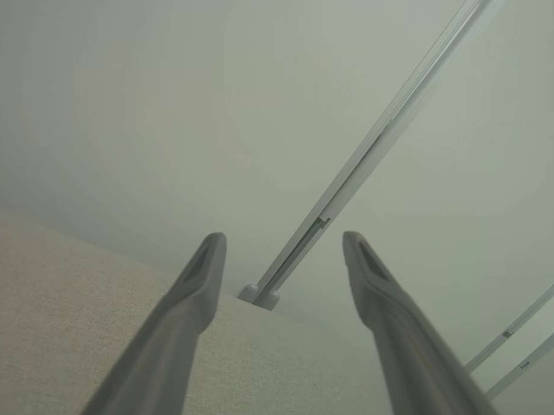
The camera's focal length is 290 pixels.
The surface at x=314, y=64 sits 23.8 in from the camera.
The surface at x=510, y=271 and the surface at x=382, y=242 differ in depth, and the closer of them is the surface at x=382, y=242.
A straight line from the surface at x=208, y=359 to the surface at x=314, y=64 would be 22.1 in long.
